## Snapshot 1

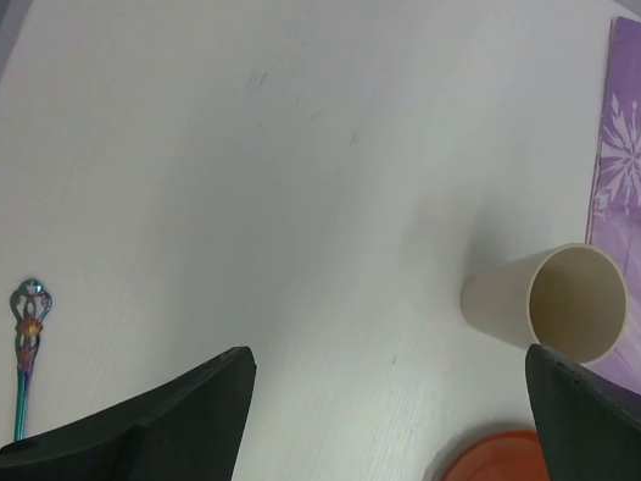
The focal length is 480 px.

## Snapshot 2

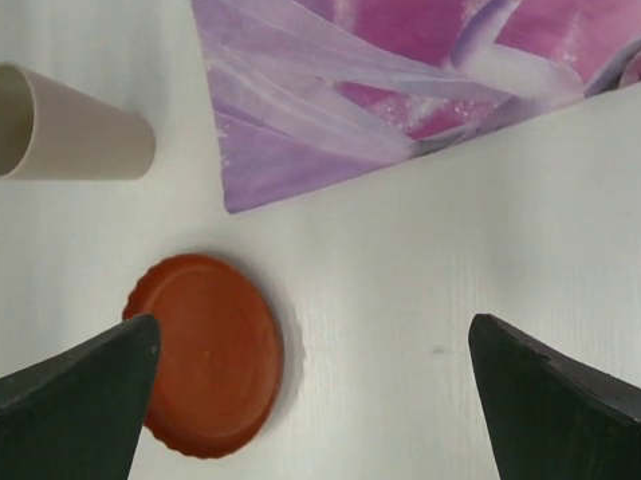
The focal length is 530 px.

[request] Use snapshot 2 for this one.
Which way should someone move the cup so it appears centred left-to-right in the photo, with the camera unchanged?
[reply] right
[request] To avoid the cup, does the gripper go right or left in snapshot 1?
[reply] left
